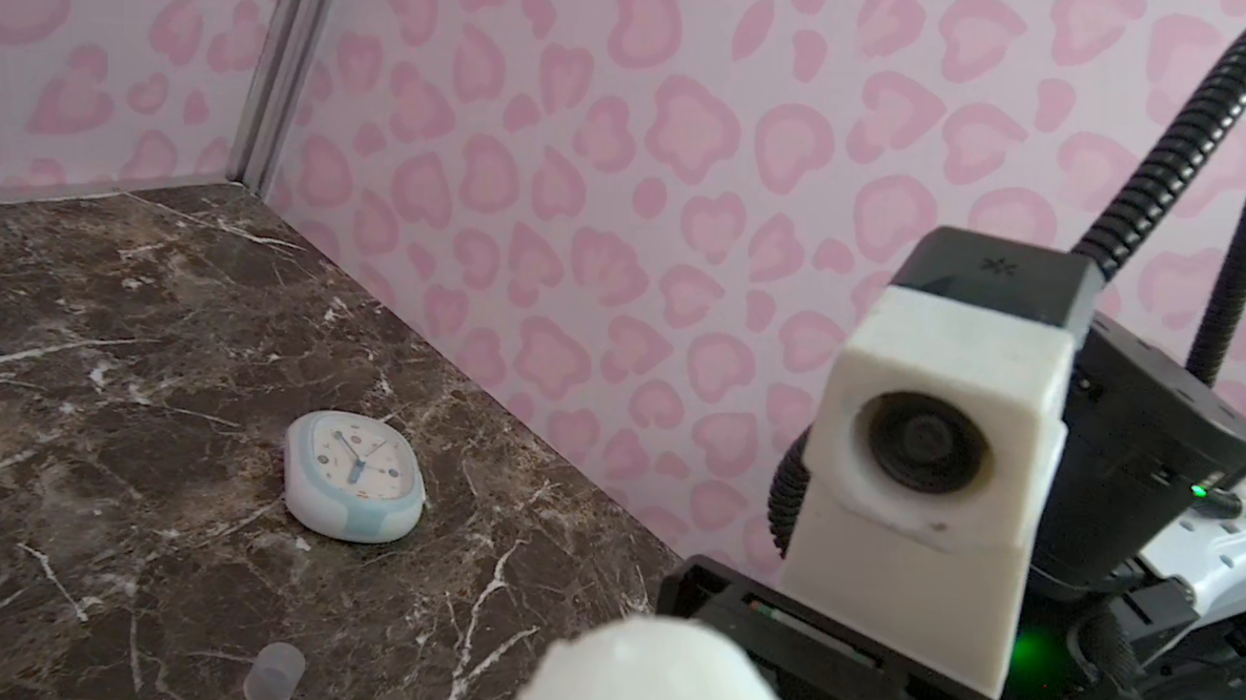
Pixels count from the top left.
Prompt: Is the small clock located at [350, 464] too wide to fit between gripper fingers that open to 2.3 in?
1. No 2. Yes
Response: 2

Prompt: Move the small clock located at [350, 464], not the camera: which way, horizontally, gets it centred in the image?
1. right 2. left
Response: 1

